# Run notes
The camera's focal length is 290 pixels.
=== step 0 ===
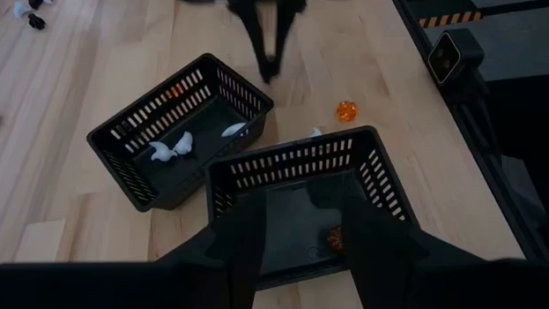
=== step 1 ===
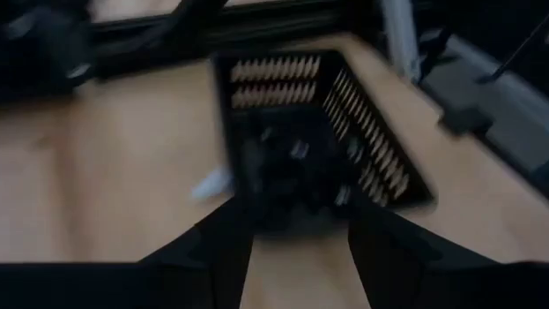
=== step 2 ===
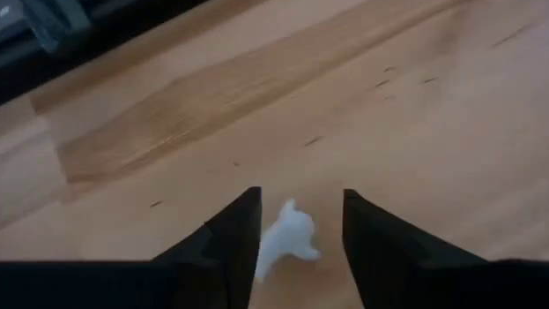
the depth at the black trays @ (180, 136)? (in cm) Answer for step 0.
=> The black trays @ (180, 136) sit about 33.0 centimeters away.
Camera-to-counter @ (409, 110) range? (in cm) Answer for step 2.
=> It's 13.2 centimeters away.
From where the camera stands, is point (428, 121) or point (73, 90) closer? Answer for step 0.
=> Closer: point (428, 121)
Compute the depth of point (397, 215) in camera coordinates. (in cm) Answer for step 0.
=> Maybe 22.7 centimeters.
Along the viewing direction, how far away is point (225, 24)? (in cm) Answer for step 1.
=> 31.2 centimeters from the camera.
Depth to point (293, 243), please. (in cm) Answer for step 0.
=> It's 26.0 centimeters away.
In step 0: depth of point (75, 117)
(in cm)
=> 36.2 centimeters from the camera.
